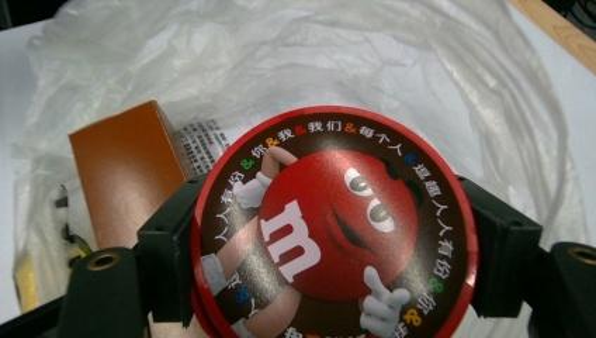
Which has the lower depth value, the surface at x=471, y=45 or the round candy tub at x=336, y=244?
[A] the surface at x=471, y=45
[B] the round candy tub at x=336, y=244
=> [B]
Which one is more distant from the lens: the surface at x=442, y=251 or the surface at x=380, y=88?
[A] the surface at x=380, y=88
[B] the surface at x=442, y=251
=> [A]
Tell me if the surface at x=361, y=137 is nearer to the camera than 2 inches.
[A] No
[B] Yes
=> [A]
